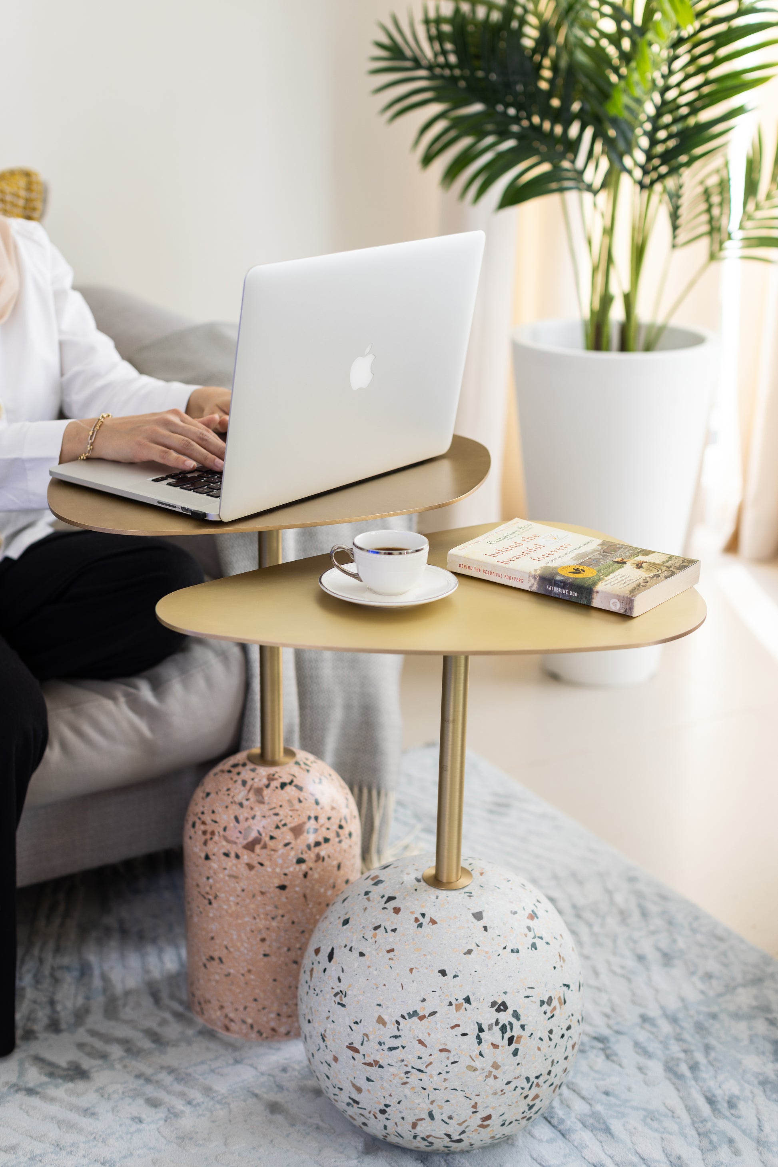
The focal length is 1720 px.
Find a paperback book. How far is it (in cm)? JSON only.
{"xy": [575, 567], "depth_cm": 166.6}
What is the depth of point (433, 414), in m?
1.814
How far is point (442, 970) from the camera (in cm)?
169.0
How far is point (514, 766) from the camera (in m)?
2.632
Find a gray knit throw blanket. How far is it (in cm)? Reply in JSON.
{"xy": [314, 684], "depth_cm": 221.3}
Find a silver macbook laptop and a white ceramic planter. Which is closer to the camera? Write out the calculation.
Silver macbook laptop: at (329, 378), depth ≈ 165.9 cm
White ceramic planter: at (614, 449), depth ≈ 272.3 cm
Compare the depths: 165.9 < 272.3
Answer: silver macbook laptop
